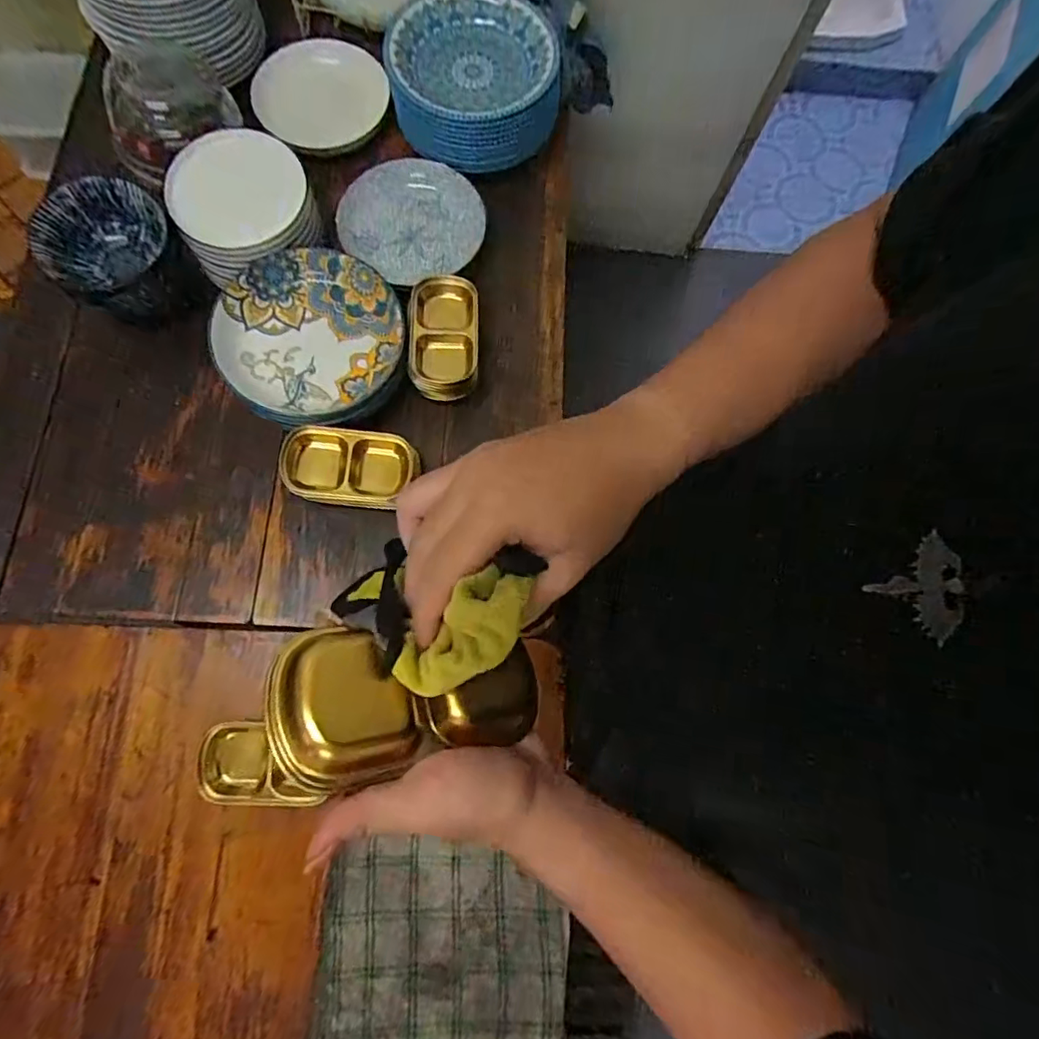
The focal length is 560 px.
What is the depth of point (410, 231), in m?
0.784
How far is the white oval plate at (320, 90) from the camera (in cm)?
94.7
